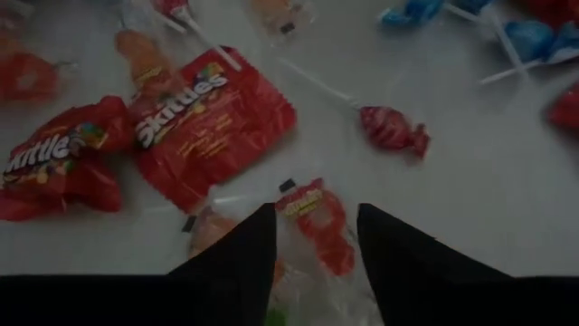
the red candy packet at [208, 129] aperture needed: 5 cm.
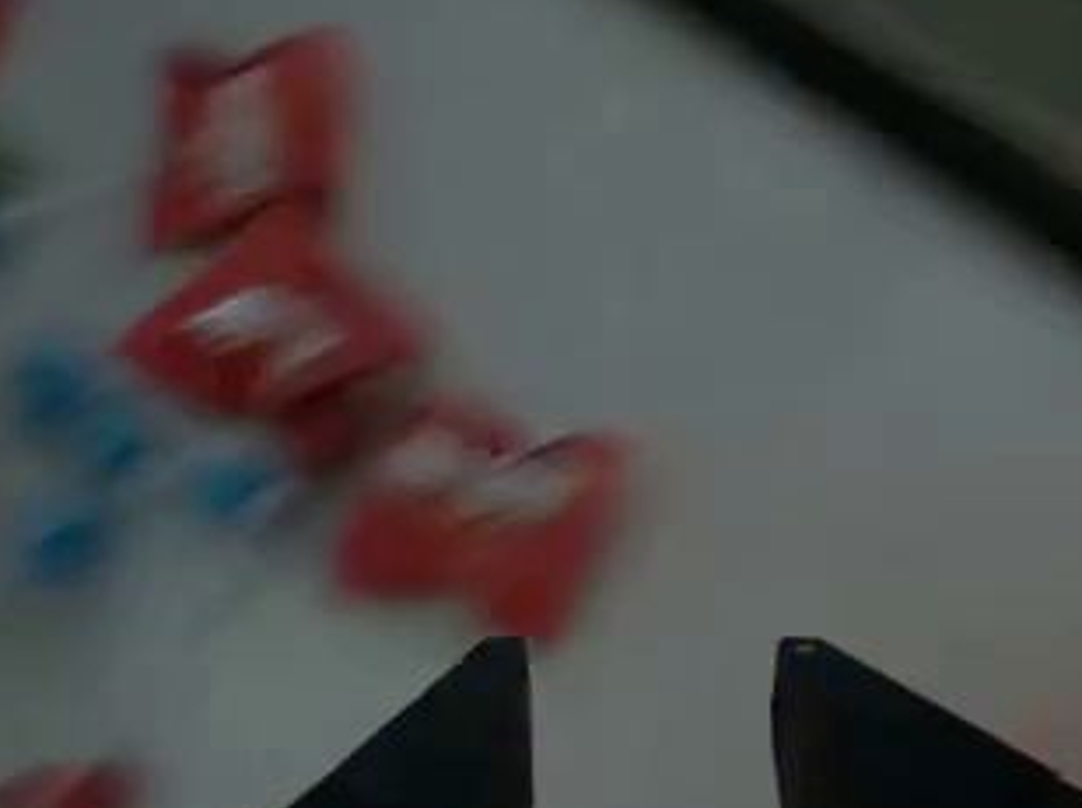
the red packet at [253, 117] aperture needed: 7 cm.
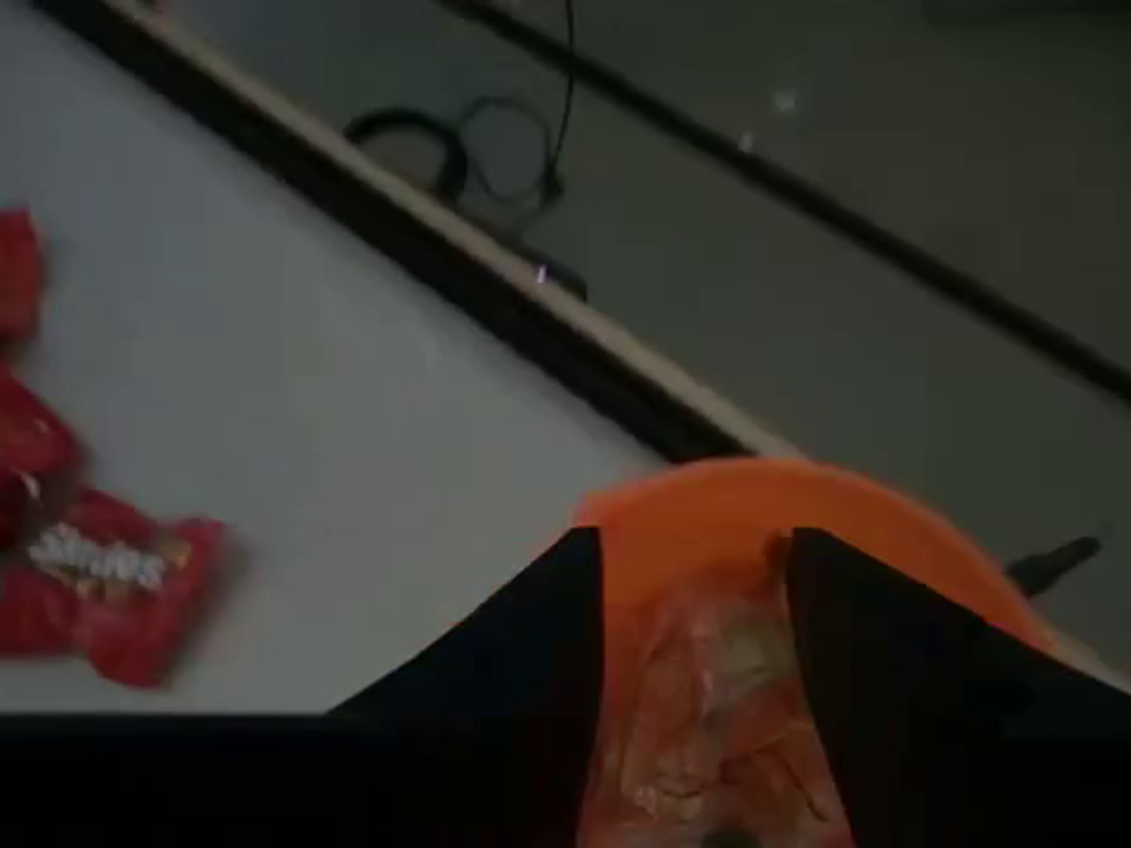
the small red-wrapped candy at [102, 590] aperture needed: 7 cm.
